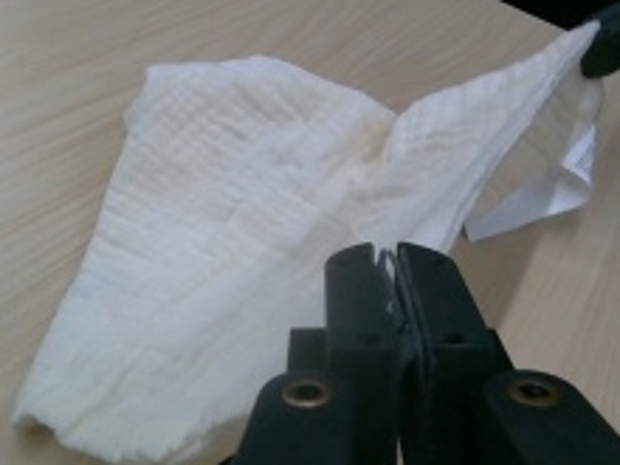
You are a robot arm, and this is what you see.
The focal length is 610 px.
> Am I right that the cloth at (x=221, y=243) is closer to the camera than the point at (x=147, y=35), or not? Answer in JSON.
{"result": true}
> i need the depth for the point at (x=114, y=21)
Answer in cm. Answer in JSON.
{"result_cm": 39.2}
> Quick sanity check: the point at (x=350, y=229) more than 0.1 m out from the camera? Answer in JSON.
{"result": true}
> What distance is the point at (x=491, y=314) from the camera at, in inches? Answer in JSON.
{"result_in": 10.6}
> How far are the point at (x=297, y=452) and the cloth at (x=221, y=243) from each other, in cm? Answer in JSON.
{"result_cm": 18.8}
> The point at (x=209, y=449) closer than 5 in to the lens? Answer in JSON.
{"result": false}
